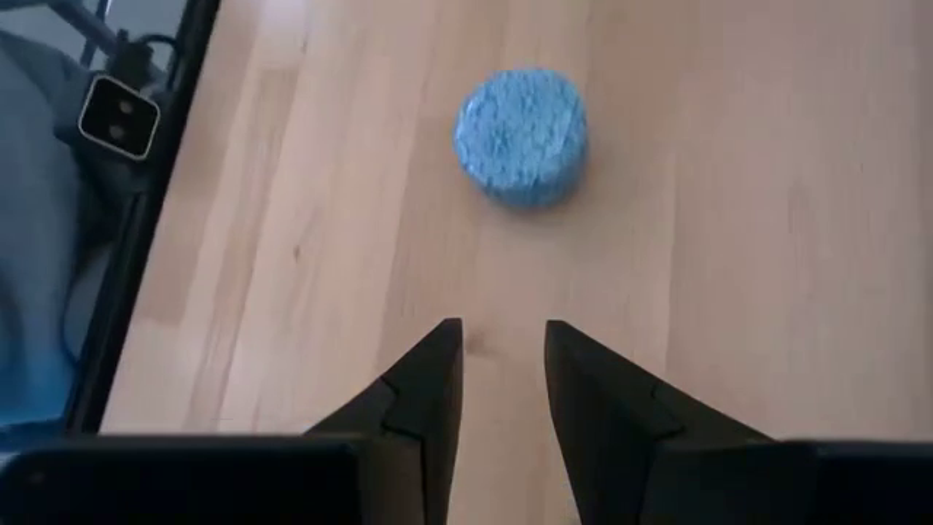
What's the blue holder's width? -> 59 mm.
